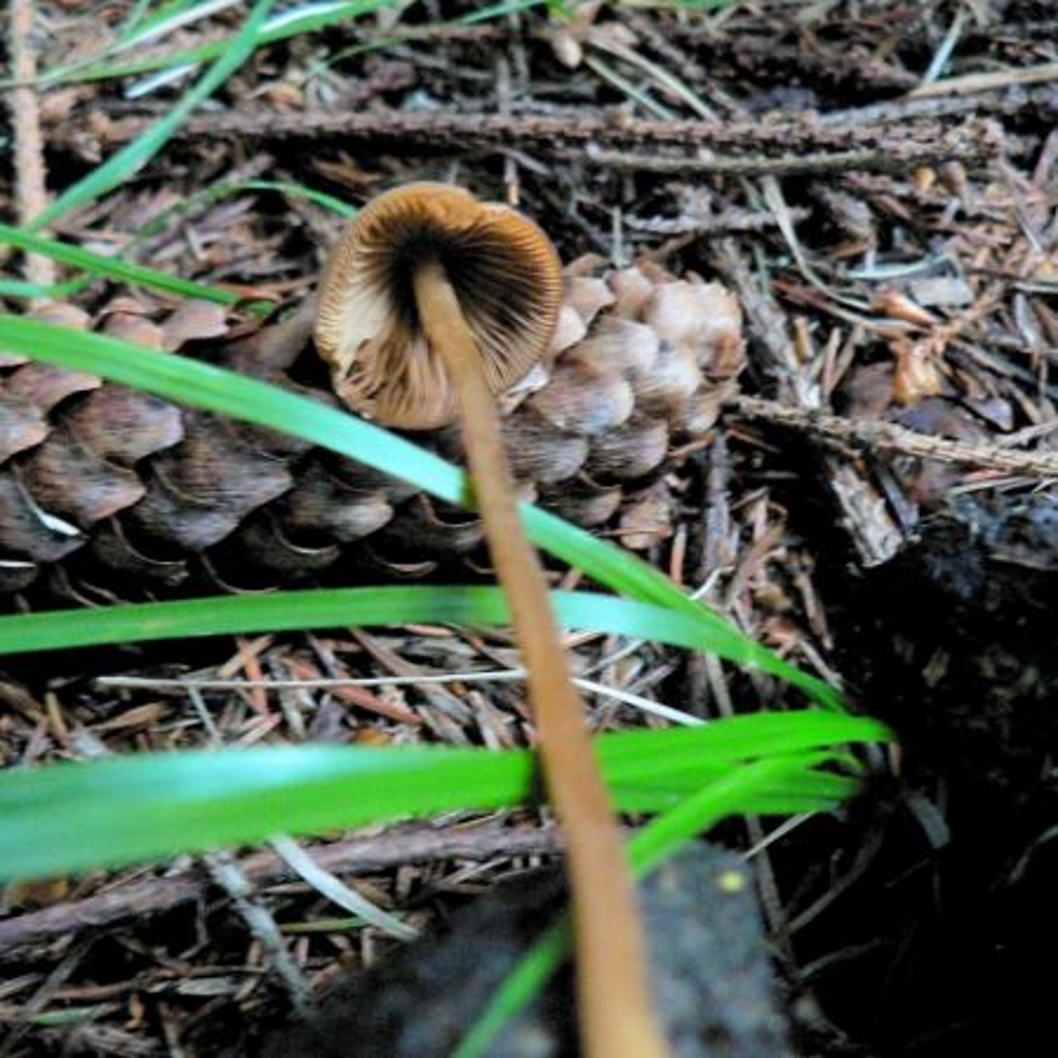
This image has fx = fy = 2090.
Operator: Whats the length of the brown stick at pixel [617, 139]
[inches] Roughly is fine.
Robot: 5 inches
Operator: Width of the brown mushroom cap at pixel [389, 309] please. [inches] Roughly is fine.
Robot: 1 inch
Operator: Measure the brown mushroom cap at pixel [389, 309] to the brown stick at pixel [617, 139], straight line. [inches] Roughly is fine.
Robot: 2 inches
